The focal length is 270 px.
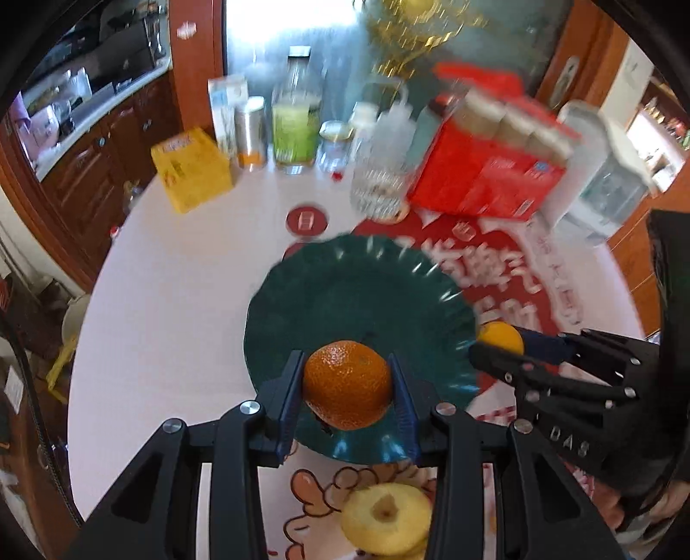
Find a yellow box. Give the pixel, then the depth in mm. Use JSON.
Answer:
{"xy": [192, 170], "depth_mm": 307}

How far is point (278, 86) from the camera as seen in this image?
28.0 centimetres

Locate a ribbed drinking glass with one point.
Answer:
(380, 181)

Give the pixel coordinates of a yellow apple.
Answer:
(388, 524)

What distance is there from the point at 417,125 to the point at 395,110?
0.06m

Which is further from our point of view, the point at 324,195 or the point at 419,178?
the point at 324,195

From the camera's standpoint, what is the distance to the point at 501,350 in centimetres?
13.6

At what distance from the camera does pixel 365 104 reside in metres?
0.39

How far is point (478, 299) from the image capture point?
1.046ft

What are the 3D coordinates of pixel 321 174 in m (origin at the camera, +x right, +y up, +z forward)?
(-0.036, 0.192, 0.401)

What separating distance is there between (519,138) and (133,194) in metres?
1.52

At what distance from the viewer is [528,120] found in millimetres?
250

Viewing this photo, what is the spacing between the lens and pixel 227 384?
230mm

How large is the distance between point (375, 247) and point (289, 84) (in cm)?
26.0

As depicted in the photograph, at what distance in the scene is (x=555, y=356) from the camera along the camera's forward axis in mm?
131

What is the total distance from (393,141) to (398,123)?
3.0cm

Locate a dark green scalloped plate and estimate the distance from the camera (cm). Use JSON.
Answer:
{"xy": [345, 297], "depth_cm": 28.3}

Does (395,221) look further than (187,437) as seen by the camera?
Yes

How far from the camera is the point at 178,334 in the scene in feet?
0.80

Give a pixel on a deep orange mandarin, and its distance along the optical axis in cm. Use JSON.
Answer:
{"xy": [345, 390], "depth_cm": 9.8}

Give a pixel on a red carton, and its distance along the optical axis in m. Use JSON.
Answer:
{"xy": [487, 172], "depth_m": 0.305}

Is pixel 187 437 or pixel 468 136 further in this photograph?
pixel 468 136

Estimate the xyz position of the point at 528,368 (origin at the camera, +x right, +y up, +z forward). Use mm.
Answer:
(97, -40, 110)
